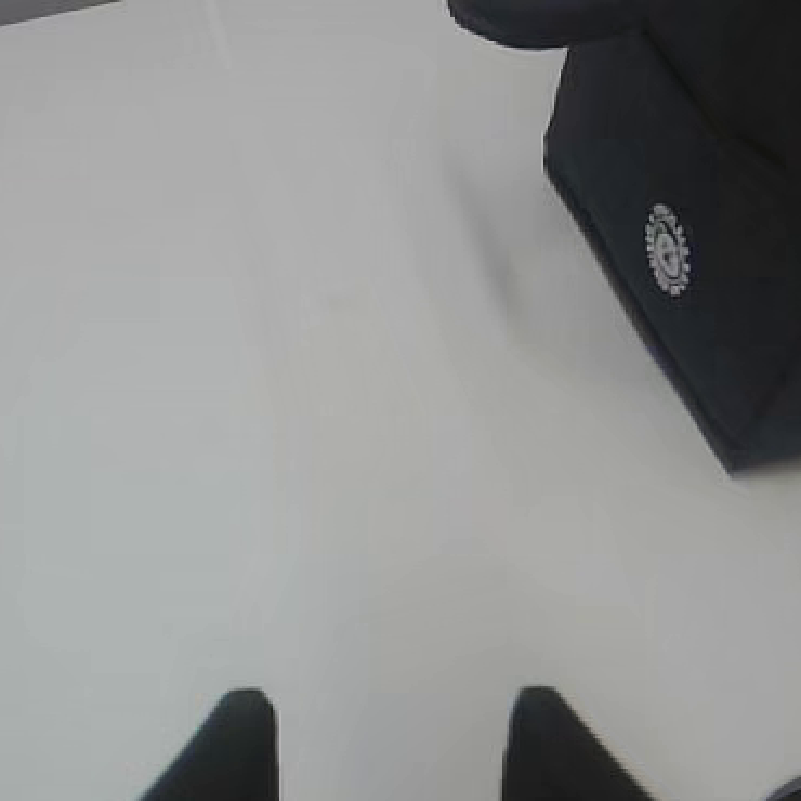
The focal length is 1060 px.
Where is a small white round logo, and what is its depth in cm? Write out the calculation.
Pixel: (672, 247)
Endpoints: (662, 203), (673, 298)
Span in pixels = sqrt((673 - 662)^2 + (298 - 203)^2) = 96 px
Physical span: about 3.7 cm
Depth = focal length * physical span / span in pixels = 1060 * 3.7 / 96 = 40.9 cm
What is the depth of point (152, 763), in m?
0.362
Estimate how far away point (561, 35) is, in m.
0.322
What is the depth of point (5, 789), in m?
0.359
